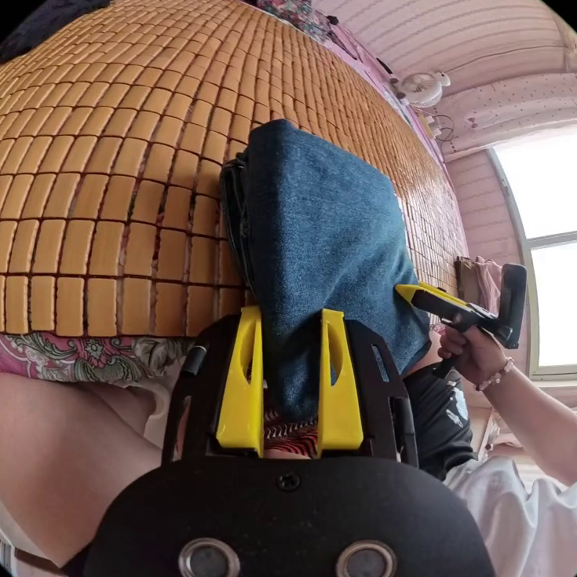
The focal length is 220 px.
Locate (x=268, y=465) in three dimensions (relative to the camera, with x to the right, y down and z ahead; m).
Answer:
(-0.006, 0.045, 0.046)

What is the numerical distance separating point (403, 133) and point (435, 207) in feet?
1.06

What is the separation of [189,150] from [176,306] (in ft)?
0.50

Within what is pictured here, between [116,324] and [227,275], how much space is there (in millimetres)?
100

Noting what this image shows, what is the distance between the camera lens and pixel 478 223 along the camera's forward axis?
1415mm

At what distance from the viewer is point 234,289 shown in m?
0.19

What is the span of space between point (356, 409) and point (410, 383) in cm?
42.5

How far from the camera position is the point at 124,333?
0.14m

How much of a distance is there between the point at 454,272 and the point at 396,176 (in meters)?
0.49

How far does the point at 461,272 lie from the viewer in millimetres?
731

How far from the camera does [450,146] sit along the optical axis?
139.9 centimetres

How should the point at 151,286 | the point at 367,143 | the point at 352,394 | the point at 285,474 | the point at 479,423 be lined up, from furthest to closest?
the point at 479,423 → the point at 367,143 → the point at 151,286 → the point at 352,394 → the point at 285,474

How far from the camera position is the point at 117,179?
14.1 centimetres

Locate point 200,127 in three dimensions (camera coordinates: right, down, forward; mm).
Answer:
(-95, -175, 194)

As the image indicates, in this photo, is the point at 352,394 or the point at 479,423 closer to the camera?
the point at 352,394

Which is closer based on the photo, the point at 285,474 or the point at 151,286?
the point at 285,474

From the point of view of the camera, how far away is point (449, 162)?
154.2cm

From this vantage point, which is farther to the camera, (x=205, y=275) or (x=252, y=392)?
(x=205, y=275)

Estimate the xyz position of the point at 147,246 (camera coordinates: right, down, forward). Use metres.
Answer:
(-0.111, -0.034, 0.153)

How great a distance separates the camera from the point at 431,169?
2.727 feet

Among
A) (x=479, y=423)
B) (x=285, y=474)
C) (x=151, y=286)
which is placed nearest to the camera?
(x=285, y=474)

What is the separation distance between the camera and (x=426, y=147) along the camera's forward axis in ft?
3.05

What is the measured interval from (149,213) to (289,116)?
265 millimetres
